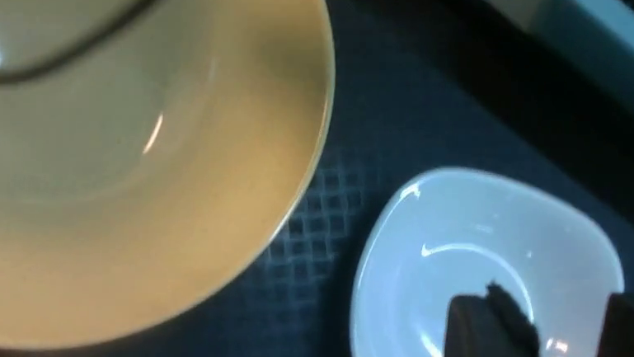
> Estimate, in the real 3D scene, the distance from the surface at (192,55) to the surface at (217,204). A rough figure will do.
Approximately 85 mm.
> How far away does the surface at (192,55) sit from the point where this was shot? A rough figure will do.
Approximately 370 mm.
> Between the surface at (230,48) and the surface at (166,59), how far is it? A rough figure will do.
Approximately 36 mm.
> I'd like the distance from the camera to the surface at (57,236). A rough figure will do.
Approximately 333 mm.
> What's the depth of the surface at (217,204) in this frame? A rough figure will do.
Approximately 330 mm.
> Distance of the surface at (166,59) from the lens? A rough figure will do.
Approximately 372 mm.
